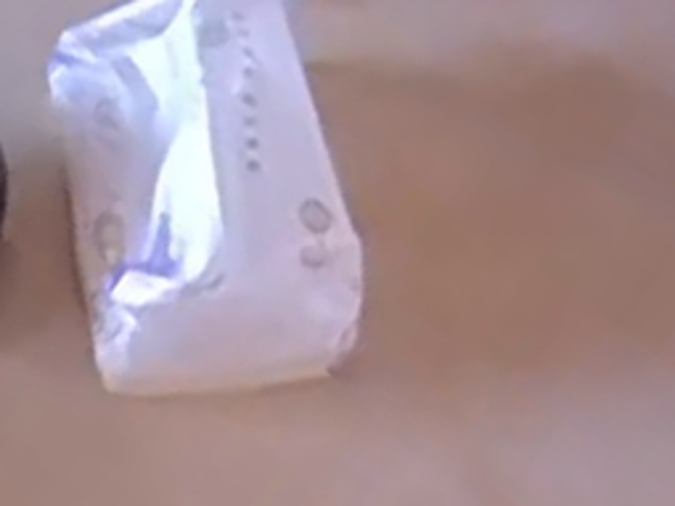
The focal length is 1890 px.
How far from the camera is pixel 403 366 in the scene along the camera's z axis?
2.184 feet

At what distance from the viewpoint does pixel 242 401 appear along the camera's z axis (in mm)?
648

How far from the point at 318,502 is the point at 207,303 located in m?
0.082

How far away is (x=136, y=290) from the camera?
0.611 metres

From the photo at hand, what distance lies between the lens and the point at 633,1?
790mm

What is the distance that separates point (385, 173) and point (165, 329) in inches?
5.15

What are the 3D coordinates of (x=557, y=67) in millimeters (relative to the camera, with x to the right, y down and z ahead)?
(86, -74, 768)

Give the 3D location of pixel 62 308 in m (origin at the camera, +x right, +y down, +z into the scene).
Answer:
(-0.097, 0.020, 0.661)

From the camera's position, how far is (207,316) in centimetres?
60.7

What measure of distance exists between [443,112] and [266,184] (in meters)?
0.137

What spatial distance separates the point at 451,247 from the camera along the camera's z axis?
700mm

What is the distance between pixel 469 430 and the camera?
0.662 m

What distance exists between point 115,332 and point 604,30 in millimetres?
264

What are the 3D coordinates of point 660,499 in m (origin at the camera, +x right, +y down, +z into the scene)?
(0.109, 0.084, 0.667)

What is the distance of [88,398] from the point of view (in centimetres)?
64.1

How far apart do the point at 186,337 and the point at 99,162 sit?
3.62 inches

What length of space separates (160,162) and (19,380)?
89mm

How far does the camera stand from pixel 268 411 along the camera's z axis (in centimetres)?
64.7
